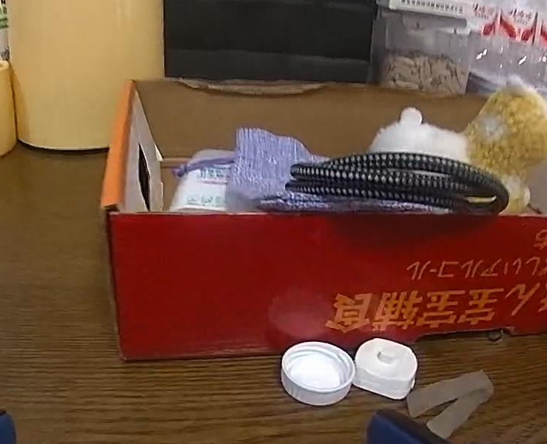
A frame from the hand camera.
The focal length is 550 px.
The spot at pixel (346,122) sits 43.2 cm from the camera.
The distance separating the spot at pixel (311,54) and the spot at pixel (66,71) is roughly 27.1 cm.
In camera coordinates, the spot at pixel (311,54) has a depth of 58.1 cm.
